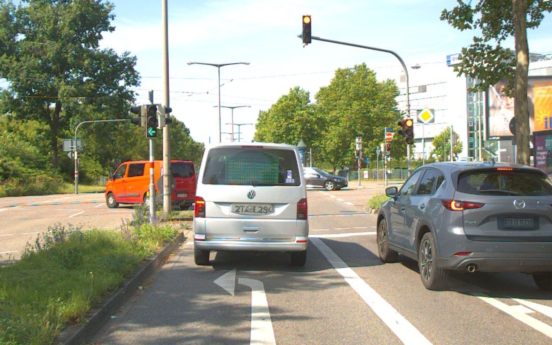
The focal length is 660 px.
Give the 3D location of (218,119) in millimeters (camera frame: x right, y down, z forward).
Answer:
(-4908, -4306, 55867)

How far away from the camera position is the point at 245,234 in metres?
9.81

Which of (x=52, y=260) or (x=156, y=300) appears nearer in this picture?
(x=156, y=300)

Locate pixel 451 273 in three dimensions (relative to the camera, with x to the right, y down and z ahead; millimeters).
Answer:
(2251, 1230, 8498)

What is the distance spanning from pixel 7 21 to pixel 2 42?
2137mm

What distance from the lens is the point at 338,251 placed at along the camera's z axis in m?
12.7

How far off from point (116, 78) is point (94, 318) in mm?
67513

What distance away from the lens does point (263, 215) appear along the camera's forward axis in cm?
985

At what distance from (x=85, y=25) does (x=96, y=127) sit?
11.5 m

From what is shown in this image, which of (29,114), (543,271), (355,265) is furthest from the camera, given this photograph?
(29,114)

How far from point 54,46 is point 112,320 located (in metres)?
62.6

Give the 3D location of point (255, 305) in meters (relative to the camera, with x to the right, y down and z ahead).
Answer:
(-0.23, 1.43, 7.47)

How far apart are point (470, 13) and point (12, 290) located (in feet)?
41.6

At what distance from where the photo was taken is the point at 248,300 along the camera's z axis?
7.77 metres

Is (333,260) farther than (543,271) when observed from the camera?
Yes

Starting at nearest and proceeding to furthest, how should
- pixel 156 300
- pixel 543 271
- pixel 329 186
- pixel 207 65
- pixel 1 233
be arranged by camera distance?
1. pixel 156 300
2. pixel 543 271
3. pixel 1 233
4. pixel 329 186
5. pixel 207 65

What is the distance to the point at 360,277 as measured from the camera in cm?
959

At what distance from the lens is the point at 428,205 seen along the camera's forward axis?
898 centimetres

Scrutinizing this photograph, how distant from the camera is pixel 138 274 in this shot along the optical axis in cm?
881

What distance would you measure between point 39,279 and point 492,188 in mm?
5892

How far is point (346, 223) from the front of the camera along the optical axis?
1944 centimetres

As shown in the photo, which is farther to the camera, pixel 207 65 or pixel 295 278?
pixel 207 65

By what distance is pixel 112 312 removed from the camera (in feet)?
22.5
